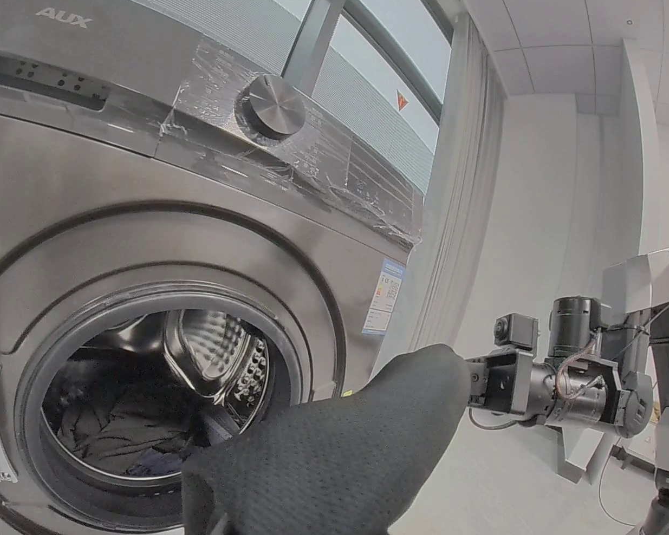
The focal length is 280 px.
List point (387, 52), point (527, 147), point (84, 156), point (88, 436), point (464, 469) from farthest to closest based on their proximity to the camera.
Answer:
point (527, 147), point (387, 52), point (464, 469), point (88, 436), point (84, 156)

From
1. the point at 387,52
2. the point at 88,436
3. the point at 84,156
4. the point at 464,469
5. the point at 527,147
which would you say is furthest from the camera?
the point at 527,147

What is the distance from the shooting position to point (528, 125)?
227.1 cm

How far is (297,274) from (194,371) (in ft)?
1.25

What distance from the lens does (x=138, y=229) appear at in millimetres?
180

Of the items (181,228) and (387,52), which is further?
(387,52)

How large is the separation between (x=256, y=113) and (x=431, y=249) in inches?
59.87

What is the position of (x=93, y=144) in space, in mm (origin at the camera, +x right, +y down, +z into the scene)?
(-158, -89, 141)

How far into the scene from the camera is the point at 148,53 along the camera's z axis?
14.8cm

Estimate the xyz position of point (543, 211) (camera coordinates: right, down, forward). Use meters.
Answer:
(1.772, -0.492, 2.118)

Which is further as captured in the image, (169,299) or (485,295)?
(485,295)

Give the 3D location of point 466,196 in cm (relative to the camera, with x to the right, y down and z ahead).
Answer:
(92.8, -49.8, 189.6)

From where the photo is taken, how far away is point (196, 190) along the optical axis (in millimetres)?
200

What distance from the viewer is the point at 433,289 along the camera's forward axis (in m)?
1.70

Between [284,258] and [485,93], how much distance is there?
102.33 inches

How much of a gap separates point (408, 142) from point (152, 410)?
1.84m

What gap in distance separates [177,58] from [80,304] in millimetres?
201

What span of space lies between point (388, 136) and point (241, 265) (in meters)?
1.52

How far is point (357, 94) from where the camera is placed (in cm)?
129.6

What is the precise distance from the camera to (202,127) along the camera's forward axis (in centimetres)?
18.8

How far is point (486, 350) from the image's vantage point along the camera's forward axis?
7.148ft

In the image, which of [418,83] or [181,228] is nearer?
[181,228]

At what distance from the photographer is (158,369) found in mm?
438
